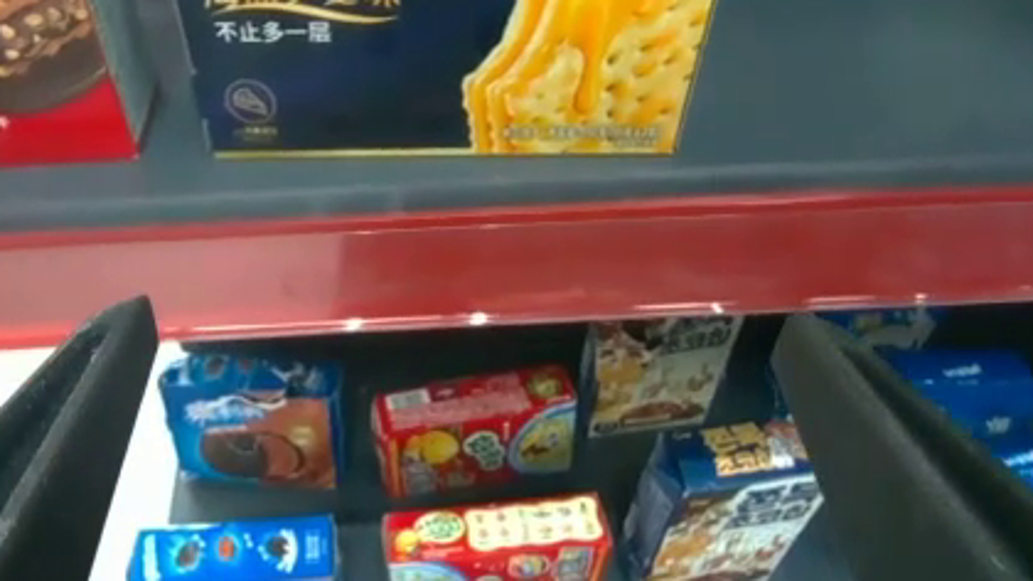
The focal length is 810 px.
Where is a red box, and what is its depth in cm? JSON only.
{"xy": [480, 429], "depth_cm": 60.8}
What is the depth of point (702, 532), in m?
0.53
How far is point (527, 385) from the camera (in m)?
0.61
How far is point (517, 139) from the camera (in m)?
0.27
